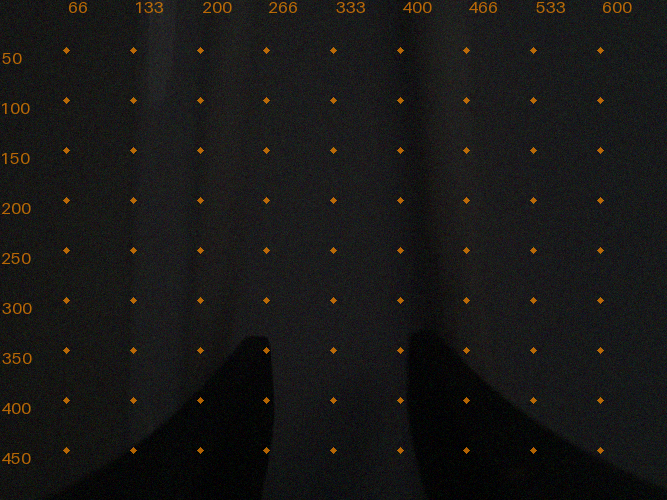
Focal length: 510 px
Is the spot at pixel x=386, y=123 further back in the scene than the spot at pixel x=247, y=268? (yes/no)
no

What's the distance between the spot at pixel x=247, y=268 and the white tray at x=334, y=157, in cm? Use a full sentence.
From the spot at pixel x=247, y=268 to the white tray at x=334, y=157 it is 5.0 cm.

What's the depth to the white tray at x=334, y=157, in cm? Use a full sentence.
The distance between the lens and the white tray at x=334, y=157 is 15.9 cm.

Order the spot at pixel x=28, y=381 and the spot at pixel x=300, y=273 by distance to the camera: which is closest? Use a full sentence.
Looking at the spot at pixel x=28, y=381 and the spot at pixel x=300, y=273, the camera sits closer to the spot at pixel x=300, y=273.

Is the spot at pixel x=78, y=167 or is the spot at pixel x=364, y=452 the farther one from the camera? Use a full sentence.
Comparing how far the spot at pixel x=78, y=167 and the spot at pixel x=364, y=452 are from the camera, the farther is the spot at pixel x=78, y=167.

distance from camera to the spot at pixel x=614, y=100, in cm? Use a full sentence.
The range from the camera to the spot at pixel x=614, y=100 is 12.5 cm.

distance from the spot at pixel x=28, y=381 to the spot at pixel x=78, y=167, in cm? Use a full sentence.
The spot at pixel x=28, y=381 and the spot at pixel x=78, y=167 are 10.6 cm apart.

